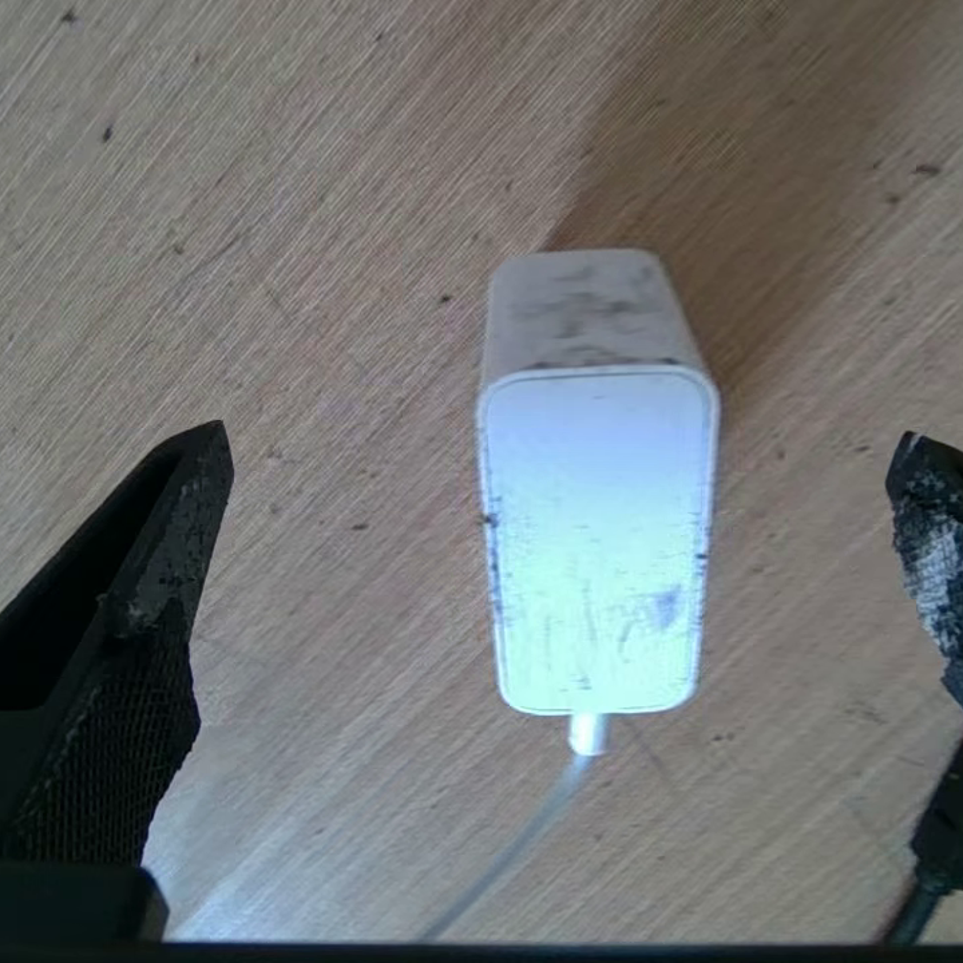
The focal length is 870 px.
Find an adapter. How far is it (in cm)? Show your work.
Location: (599, 535)
Edges: (480, 502), (713, 502)
Size in pixels = 713 - 480 = 233 px
Real size ≈ 2.9 cm
Depth = focal length × real size / size in pixels = 870 × 2.9 / 233 = 10.8 cm
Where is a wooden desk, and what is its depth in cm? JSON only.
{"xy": [32, 266], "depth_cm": 15.8}
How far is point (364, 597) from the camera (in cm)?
17.1
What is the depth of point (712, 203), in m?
0.148
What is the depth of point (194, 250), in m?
0.156
